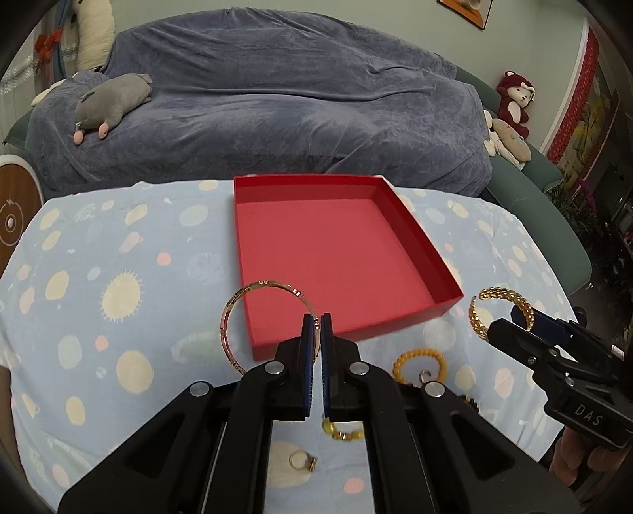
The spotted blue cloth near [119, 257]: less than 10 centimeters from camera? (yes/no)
no
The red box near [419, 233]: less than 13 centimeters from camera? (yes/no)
no
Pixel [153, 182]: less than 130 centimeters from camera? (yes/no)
yes
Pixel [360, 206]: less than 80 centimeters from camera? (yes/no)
yes
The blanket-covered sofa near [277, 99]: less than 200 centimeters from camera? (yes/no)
yes
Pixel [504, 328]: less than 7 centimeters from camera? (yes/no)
no
